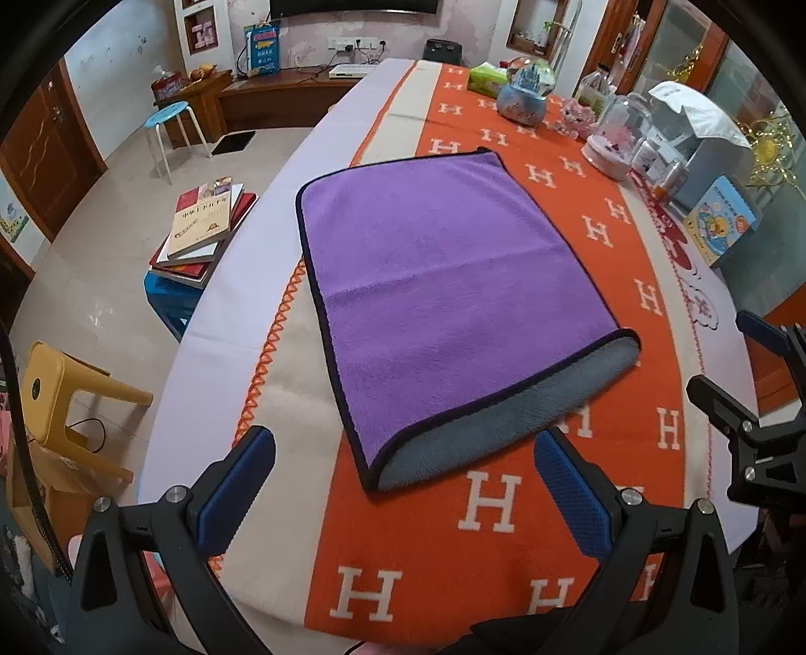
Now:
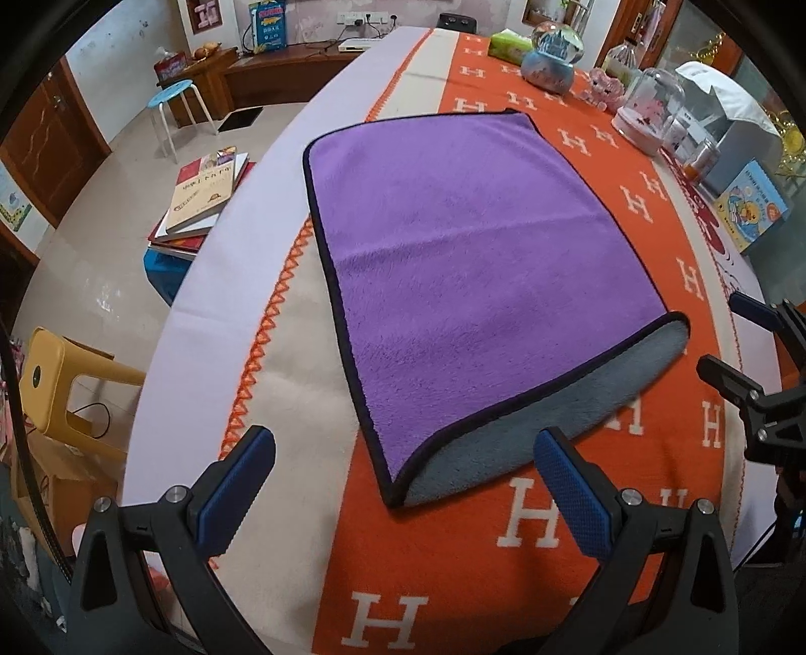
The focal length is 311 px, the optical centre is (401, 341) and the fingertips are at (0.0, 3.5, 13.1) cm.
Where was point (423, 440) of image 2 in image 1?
[391, 437]
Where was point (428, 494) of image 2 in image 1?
[397, 480]
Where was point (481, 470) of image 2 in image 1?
[440, 462]
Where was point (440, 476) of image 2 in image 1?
[406, 466]
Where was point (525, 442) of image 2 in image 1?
[477, 440]
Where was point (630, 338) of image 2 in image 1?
[576, 354]
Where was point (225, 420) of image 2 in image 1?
[235, 426]
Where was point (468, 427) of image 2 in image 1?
[427, 427]
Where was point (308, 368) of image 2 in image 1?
[303, 381]
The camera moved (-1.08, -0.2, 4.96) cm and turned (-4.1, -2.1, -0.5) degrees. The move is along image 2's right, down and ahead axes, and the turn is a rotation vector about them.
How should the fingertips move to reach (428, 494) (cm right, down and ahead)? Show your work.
Match in image 1: (397, 480)
Lens distortion: small
Corrected for the turn = (397, 480) rotated by (4.1, 2.1, 0.5) degrees = (407, 454)
Shift in y = 454 - 494 = -40 px
Pixels from centre = 454 - 341 = 113 px
Depth = (focal length · move down - pixels from centre · move ahead) / shift = (311 · (-0.2) - 113 · 4.96) / (-40) = (-62.2 - 560.48) / (-40) = -622.68 / (-40) = 15.6 cm
Right of the camera ≈ 1.5 cm
Down from the camera ≈ 8.4 cm
From the fingertips = (right, down, depth) - fingertips = (1.5, 8.4, 15.6) - (0.0, 3.5, 13.1) = (1.5, 4.9, 2.5) cm
Between the fingers? no
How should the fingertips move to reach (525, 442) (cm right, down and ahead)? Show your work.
Match in image 1: (477, 440)
Lens distortion: too large to triangulate
Depth by eye ≈ 16.1 cm
Right of the camera ≈ 7.1 cm
Down from the camera ≈ 5.8 cm
From the fingertips = (right, down, depth) - fingertips = (7.1, 5.8, 16.1) - (0.0, 3.5, 13.1) = (7.1, 2.3, 3.0) cm
Between the fingers? no
